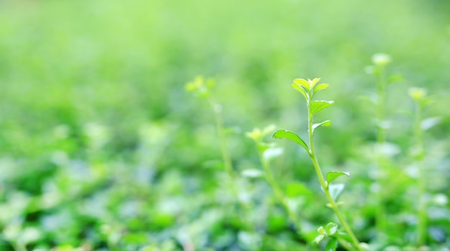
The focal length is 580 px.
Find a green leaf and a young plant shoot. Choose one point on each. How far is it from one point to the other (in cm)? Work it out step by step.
Green leaf: at (290, 137), depth ≈ 32.0 cm
Young plant shoot: at (420, 156), depth ≈ 39.1 cm
Offset across the image ≈ 9.7 cm
Depth offset = 39.1 − 32.0 = 7.1 cm
Distance = √(offset across the image² + depth offset²) = √(9.7² + 7.1²) = 12.0 cm
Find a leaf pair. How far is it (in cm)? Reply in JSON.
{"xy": [308, 87], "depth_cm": 31.8}
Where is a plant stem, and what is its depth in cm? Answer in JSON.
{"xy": [378, 149], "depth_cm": 44.9}
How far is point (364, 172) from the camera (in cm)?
51.3
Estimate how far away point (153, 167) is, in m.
0.558
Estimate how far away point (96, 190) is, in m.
0.531
